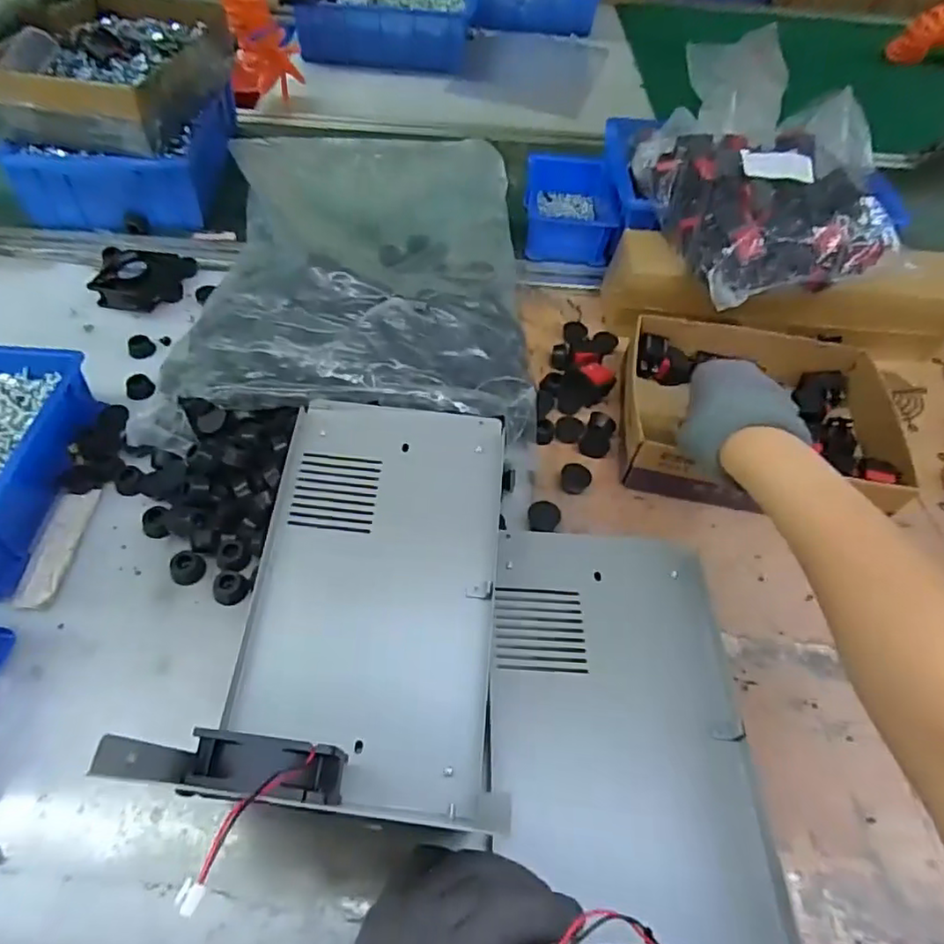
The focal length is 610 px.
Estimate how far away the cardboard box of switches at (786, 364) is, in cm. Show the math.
Edge pixels: (621, 414), (912, 455)
Physical size ≈ 25.1 cm
Size in the image = √((912 − 621)² + (455 − 414)²) = 294 px
Depth = focal length × physical size / size in the image = 610 × 25.1 / 294 = 52.1 cm
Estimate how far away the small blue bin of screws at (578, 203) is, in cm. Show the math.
Edge pixels: (573, 156), (573, 264)
Physical size ≈ 12.8 cm
Size in the image = 264 − 156 = 108 px
Depth = focal length × physical size / size in the image = 610 × 12.8 / 108 = 72.3 cm
